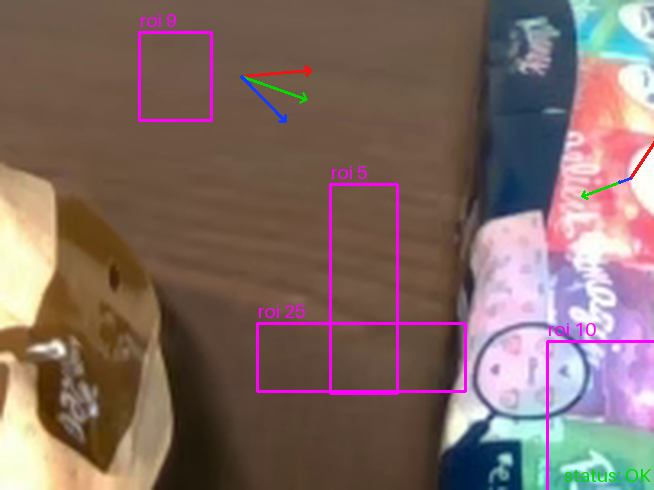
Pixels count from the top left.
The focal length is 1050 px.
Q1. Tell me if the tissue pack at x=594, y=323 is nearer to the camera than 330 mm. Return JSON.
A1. {"estimate": true}

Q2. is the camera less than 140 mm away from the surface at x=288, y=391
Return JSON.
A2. {"estimate": false}

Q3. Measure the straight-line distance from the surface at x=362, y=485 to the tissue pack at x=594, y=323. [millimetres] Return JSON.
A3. {"estimate_mm": 82}

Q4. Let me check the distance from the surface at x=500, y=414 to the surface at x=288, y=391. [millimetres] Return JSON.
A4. {"estimate_mm": 95}

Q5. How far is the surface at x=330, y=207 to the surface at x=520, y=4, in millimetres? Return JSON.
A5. {"estimate_mm": 102}

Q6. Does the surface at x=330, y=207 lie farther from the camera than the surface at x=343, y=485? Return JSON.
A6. {"estimate": true}

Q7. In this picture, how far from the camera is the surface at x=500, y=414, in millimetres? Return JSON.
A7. {"estimate_mm": 235}

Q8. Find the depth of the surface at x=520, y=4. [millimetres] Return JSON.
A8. {"estimate_mm": 375}

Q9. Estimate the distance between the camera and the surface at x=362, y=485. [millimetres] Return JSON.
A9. {"estimate_mm": 293}

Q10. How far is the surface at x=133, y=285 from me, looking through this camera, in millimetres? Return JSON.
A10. {"estimate_mm": 293}

